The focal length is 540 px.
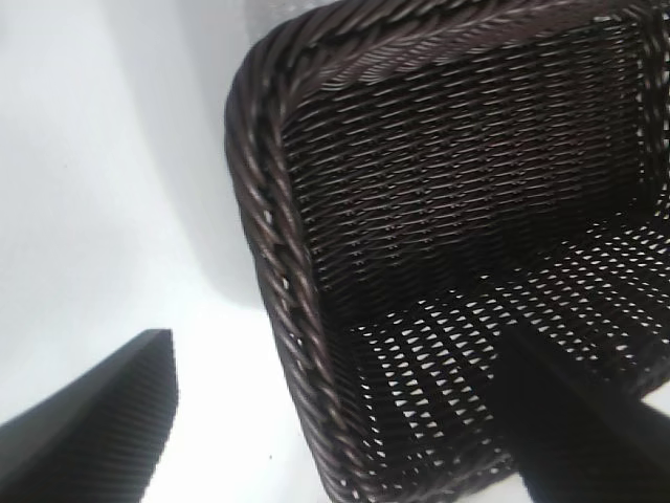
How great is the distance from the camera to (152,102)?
9.81 inches

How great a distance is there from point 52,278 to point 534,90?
0.912 feet

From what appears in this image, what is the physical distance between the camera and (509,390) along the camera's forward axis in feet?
0.382

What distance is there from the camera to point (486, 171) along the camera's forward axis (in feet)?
1.071

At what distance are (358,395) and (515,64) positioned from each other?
0.668ft

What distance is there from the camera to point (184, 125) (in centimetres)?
25.7

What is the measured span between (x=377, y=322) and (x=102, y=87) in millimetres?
198

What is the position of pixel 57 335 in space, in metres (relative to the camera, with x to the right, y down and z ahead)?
(-0.133, 0.045, 0.254)

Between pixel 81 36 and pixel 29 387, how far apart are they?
6.33 inches

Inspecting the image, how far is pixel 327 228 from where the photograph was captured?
0.988 ft

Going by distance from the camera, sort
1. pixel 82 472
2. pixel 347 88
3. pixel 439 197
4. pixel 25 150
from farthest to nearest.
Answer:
pixel 439 197
pixel 347 88
pixel 25 150
pixel 82 472

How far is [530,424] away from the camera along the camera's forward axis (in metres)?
0.107

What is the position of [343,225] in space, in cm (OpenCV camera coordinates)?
(0.1, -0.7, 30.4)

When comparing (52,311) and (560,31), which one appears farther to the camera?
(560,31)

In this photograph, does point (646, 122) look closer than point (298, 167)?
No

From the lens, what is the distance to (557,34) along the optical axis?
0.316 metres

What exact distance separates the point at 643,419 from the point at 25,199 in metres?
0.244

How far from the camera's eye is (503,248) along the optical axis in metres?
0.341

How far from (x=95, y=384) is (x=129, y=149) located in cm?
18.0

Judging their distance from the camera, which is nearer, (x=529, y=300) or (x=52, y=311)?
(x=52, y=311)

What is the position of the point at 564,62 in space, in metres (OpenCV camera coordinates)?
(0.132, -0.104, 0.323)

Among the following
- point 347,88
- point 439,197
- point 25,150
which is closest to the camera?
point 25,150

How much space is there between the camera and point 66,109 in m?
0.237
